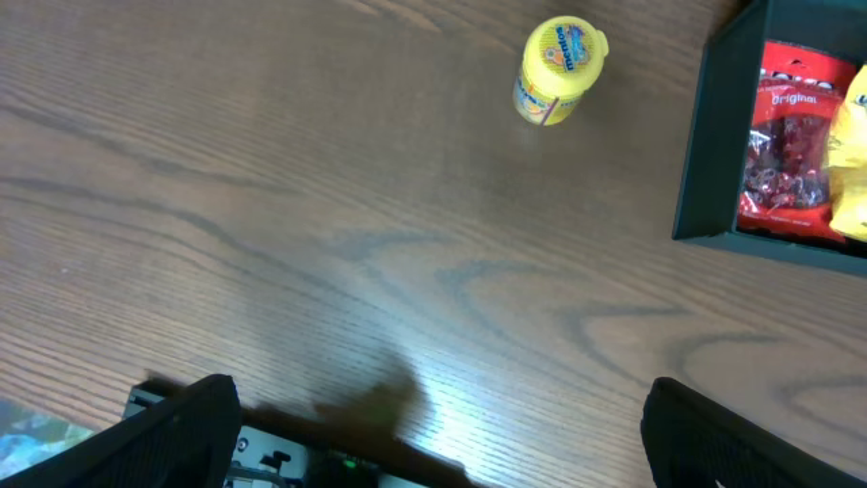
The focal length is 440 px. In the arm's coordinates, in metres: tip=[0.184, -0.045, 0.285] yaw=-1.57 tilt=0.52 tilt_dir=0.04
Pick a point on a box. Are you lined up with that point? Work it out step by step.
Box: pixel (820, 25)
Spot straight below the gripper: (441, 303)
Offset right in the picture ≈ 0.281 m
Offset up in the picture ≈ 0.215 m
Picture right, in the arm's axes = (cos(yaw), sin(yaw)) = (cos(-1.57), sin(-1.57)) = (0.001, -1.000)
Picture up, in the arm's axes = (-sin(yaw), cos(yaw)) = (1.000, 0.001)
Move = offset right · picture right + offset up · picture up = 0.281 · (0.001, -1.000) + 0.215 · (1.000, 0.001) = (0.215, -0.281) m
Target = tip + move = (0.184, -0.045) + (0.215, -0.281) = (0.399, -0.326) m
Distance to move = √(0.215² + (-0.281)²) = 0.354 m
Lined up (within 0.02 m)? 0.354 ≥ 0.02, so no
